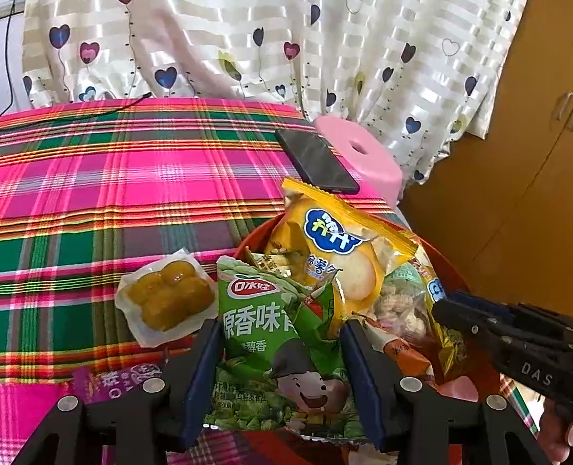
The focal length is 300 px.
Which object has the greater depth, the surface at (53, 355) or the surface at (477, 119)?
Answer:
surface at (477, 119)
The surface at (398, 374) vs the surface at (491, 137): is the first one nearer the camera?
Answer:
Yes
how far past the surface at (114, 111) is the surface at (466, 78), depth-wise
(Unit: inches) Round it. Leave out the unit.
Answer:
10
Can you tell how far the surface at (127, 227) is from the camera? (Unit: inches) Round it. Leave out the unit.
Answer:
10
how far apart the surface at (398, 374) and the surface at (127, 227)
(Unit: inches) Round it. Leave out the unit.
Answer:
10
